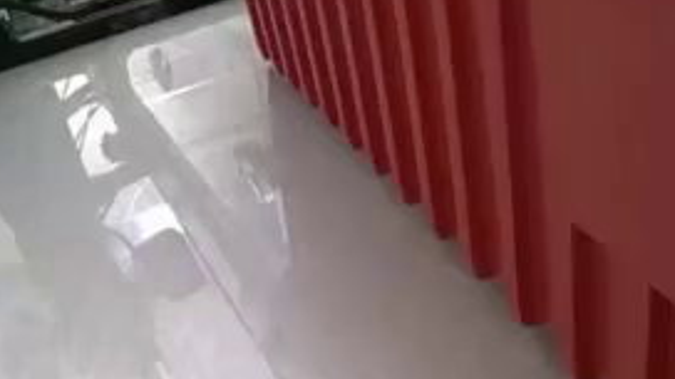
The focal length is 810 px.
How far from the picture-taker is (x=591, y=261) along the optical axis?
0.797ft

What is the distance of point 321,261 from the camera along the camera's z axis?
0.355 metres

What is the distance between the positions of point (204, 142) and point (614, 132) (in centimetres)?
31.8

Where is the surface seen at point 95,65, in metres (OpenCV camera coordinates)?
(-0.198, -0.101, 0.649)

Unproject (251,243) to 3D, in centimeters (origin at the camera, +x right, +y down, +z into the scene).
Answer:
(-4.1, 2.6, 37.9)

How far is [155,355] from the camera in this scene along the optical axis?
12.48 inches

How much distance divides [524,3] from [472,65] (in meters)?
0.045

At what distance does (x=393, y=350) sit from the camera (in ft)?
0.975

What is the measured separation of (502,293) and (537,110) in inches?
3.95

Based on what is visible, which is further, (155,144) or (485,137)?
(155,144)

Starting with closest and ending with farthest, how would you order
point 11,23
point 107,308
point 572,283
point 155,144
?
point 572,283 → point 107,308 → point 155,144 → point 11,23

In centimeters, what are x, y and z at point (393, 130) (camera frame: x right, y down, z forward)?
(2.2, -2.4, 35.7)

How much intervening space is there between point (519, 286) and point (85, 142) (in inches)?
13.26

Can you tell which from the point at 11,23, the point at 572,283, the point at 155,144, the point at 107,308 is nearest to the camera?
the point at 572,283

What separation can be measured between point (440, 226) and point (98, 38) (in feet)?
1.568

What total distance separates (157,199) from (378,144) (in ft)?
0.417

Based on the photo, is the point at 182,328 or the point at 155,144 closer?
the point at 182,328

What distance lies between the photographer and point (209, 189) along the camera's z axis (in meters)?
0.434

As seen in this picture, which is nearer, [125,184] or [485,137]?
[485,137]

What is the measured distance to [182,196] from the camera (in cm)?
43.4

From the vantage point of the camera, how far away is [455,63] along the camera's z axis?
0.894ft

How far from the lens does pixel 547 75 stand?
0.746 ft

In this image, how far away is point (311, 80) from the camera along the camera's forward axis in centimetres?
46.5
